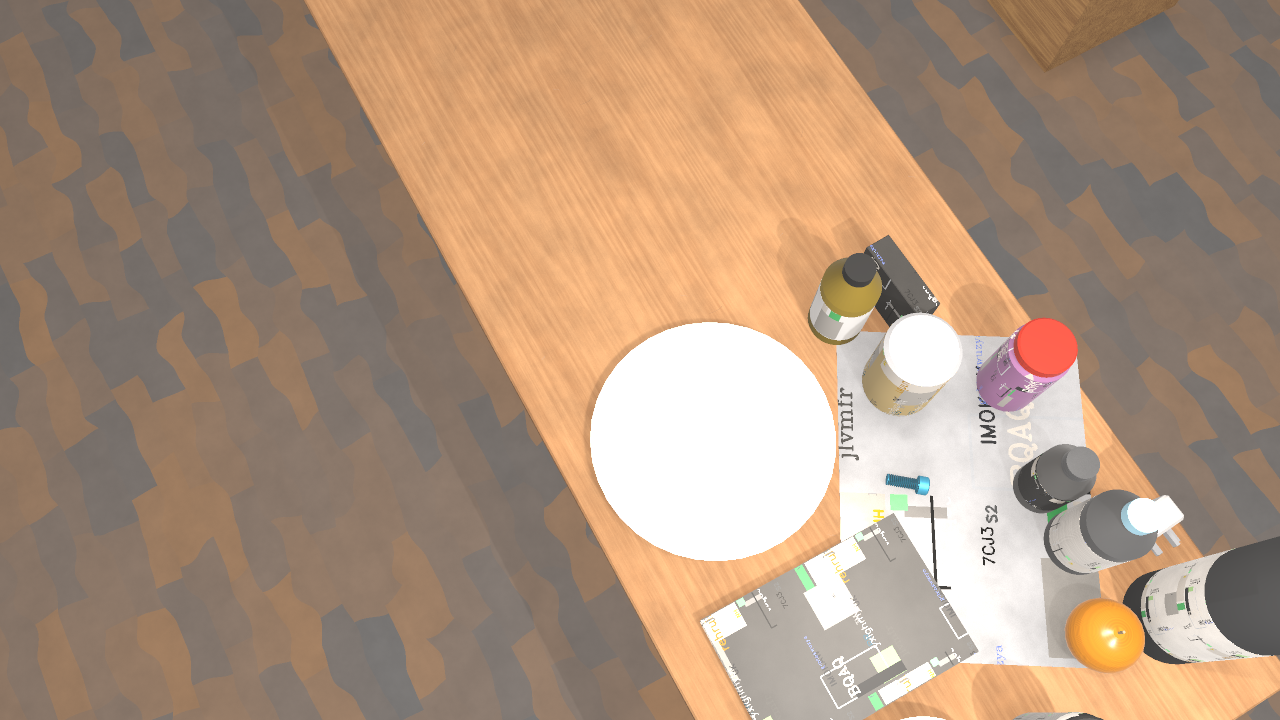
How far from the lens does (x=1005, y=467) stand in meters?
1.05

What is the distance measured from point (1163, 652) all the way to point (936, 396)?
1.028ft

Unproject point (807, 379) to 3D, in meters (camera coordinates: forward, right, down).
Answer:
(1.063, 0.172, 0.020)

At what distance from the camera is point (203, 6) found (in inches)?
82.60

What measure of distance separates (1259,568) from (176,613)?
1.56 metres

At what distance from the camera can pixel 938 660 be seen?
97.1 centimetres

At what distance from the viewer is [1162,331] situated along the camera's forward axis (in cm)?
186.9

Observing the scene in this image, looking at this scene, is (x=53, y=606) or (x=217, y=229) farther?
(x=217, y=229)

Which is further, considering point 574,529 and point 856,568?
point 574,529

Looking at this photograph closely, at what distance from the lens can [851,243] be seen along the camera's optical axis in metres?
1.13

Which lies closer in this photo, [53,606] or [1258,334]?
[53,606]

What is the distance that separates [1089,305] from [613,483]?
1.22m

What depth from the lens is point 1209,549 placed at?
68.64 inches

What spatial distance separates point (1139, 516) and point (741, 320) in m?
0.42

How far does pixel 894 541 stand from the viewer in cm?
100.6

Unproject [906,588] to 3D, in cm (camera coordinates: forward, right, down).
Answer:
(99.2, 25.5, 21.9)

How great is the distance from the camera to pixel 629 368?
106.8 centimetres
